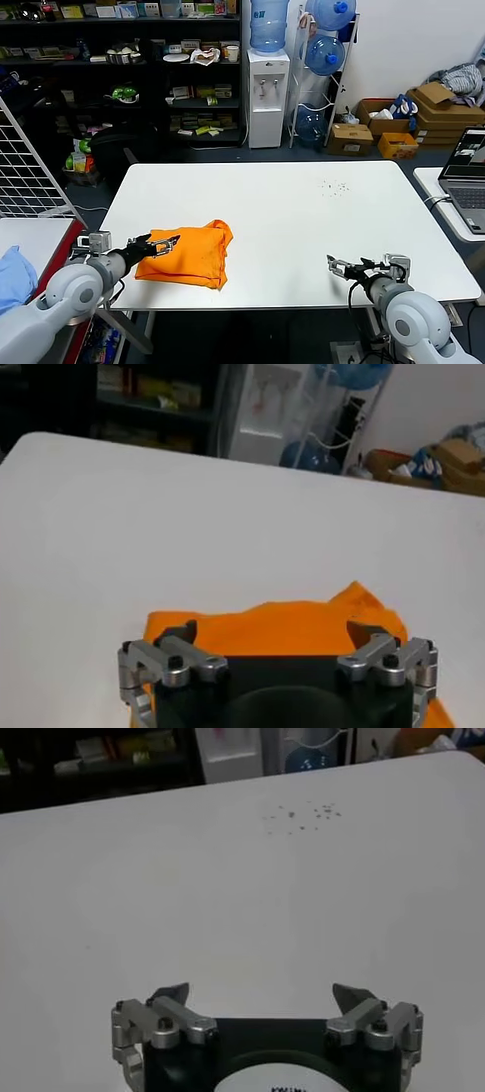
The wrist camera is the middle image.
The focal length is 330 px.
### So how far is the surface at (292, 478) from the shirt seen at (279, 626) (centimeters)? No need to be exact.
The distance is about 34 centimeters.

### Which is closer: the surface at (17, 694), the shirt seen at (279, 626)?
The surface at (17, 694) is the nearer one.

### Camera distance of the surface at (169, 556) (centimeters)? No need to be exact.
Somewhere near 38 centimeters.

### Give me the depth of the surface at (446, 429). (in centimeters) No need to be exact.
It's about 232 centimeters away.

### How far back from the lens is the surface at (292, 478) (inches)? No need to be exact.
Roughly 23 inches from the viewpoint.

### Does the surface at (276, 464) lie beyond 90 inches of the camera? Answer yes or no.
No.

